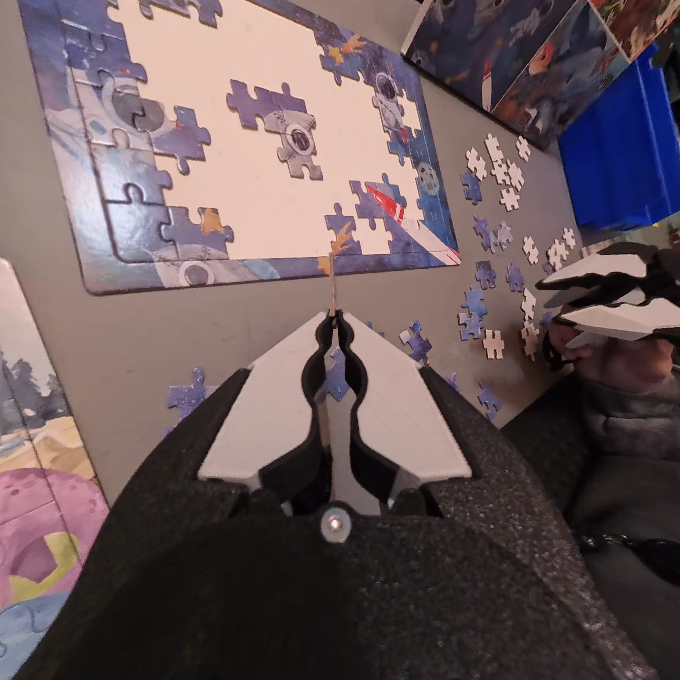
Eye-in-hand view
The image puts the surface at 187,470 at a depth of 6.4 cm.
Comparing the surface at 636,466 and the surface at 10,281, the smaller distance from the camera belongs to the surface at 10,281.
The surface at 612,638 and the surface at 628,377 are 35.6 cm apart.
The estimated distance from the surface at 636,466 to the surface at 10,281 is 53.5 cm.
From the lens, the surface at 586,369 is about 32.1 cm away.
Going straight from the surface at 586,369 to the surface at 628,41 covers 39.5 cm.
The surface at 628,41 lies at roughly 34.0 cm from the camera.
